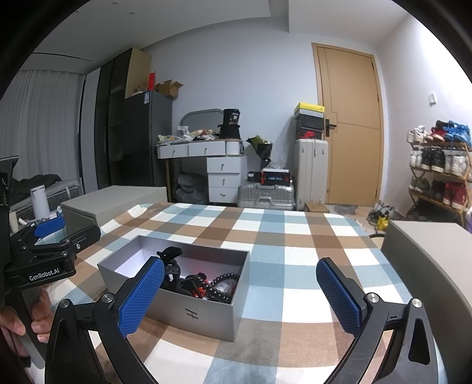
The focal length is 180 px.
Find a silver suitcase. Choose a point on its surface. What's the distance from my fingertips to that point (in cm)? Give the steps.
Where the fingertips would meet: at (242, 255), depth: about 12.9 cm
Silver suitcase: at (253, 195), depth: about 149.8 cm
Forward = object depth - fingertip depth = 149.8 - 12.9 = 136.9 cm
Right of the fingertips: about 9.7 cm
Down from the fingertips: about -11.9 cm
Straight-line distance = sqrt(forward^2 + right^2 + down^2) = sqrt(136.9^2 + 9.7^2 + (-11.9)^2) = 137.8 cm
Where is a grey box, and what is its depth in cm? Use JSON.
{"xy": [212, 319], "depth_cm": 14.5}
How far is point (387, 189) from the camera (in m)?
1.743
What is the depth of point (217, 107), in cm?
198.2
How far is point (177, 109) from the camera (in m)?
2.075
